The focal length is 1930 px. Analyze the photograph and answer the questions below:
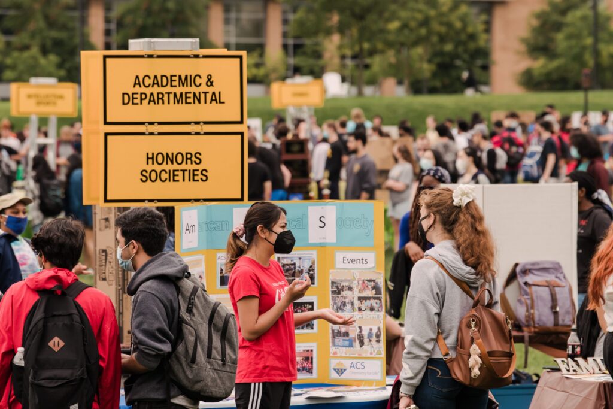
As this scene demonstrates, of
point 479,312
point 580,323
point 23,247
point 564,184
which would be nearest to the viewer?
point 479,312

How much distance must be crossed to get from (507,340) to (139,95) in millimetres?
3773

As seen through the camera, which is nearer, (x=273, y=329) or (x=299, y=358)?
(x=273, y=329)

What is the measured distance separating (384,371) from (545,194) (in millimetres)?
4406

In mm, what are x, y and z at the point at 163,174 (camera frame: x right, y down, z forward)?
(-902, -188, 12156)

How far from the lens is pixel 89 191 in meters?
12.3

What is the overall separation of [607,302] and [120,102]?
13.4 feet

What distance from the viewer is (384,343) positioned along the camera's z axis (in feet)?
39.0

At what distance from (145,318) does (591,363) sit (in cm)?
323

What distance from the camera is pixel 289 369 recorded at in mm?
9781

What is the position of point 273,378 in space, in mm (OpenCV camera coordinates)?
(-163, 868, 9664)

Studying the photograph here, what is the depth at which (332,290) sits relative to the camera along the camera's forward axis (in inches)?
469

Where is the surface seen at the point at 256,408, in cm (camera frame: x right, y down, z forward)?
(-25, 102, 968)

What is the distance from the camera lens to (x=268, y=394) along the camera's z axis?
971 cm

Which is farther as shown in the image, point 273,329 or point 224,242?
point 224,242

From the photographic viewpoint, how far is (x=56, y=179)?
30312mm

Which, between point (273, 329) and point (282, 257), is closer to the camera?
point (273, 329)

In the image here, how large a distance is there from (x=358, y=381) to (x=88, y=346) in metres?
3.77

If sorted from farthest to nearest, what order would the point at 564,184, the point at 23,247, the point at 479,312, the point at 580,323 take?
1. the point at 564,184
2. the point at 23,247
3. the point at 580,323
4. the point at 479,312

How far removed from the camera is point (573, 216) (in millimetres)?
15805

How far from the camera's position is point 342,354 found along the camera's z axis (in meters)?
11.9

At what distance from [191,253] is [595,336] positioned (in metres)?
2.49

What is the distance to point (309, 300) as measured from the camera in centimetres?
1183
